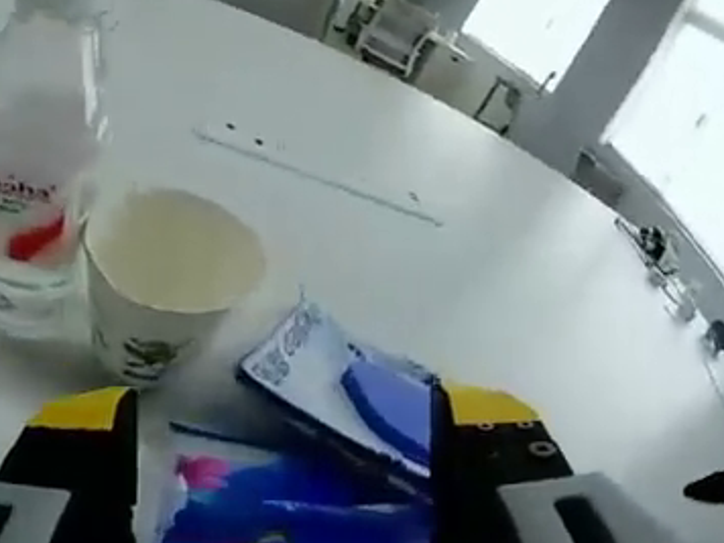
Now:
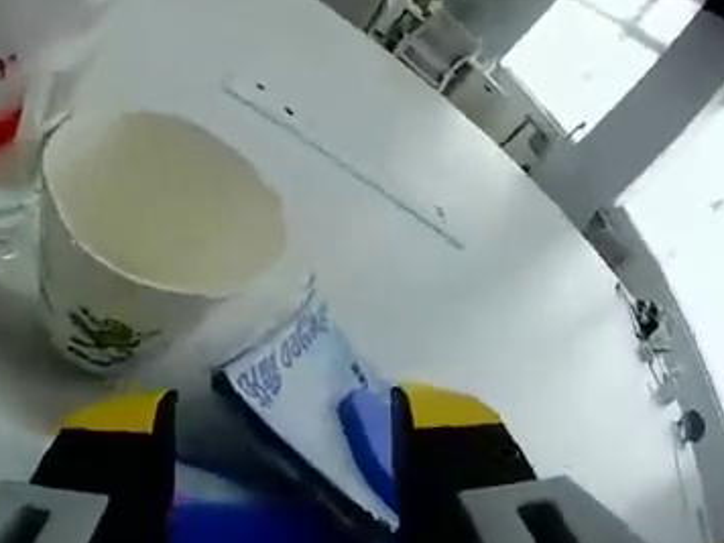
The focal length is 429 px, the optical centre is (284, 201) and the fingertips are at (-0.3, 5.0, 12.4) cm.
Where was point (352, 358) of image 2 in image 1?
[348, 340]
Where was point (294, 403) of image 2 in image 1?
[302, 380]
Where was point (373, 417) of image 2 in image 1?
[372, 384]
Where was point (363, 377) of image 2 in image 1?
[359, 353]
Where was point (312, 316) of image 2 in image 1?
[305, 312]
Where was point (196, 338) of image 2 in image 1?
[218, 344]
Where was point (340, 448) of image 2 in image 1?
[347, 408]
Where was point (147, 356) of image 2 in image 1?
[185, 364]
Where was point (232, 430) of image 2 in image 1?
[254, 406]
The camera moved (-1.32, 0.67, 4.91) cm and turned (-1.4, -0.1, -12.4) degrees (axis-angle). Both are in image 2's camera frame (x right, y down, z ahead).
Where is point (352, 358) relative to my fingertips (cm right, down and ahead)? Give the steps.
Match in image 1: (348, 340)
Lens distortion: small
With the camera's turn undone = (348, 340) rotated by (1.4, 0.1, 12.4) degrees = (318, 339)
Parallax in x = 318 - 352 = -34 px
Pixels from centre = 318 - 284 = 34 px
Depth = (focal length · move right - pixels from centre · move ahead) / parallax = (429 · (-1.32) - 34 · 4.91) / (-34) = (-566.28 - 166.94) / (-34) = -733.22 / (-34) = 21.6 cm
Right of the camera ≈ 3.6 cm
Down from the camera ≈ 8.4 cm
Offset = (right, down, depth) - fingertips = (3.6, 8.4, 21.6) - (-0.3, 5.0, 12.4) = (3.9, 3.4, 9.2) cm
Would the fingertips close on that exact spot? no
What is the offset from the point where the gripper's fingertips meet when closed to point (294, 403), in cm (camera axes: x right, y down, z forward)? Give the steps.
Match in image 1: (302, 380)
Lens distortion: large, but it mostly cancels out here
With the camera's turn undone = (302, 380) rotated by (1.4, 0.1, 12.4) degrees = (265, 368)
Parallax in y = 368 - 403 = -35 px
Pixels from centre = 368 - 201 = 167 px
Depth = (focal length · move down - pixels from centre · move ahead) / parallax = (429 · 0.67 - 167 · 4.91) / (-35) = (287.43 - 819.97) / (-35) = -532.54 / (-35) = 15.2 cm
Right of the camera ≈ 0.4 cm
Down from the camera ≈ 7.8 cm
Offset = (right, down, depth) - fingertips = (0.4, 7.8, 15.2) - (-0.3, 5.0, 12.4) = (0.7, 2.8, 2.8) cm
Would the fingertips close on that exact spot? no
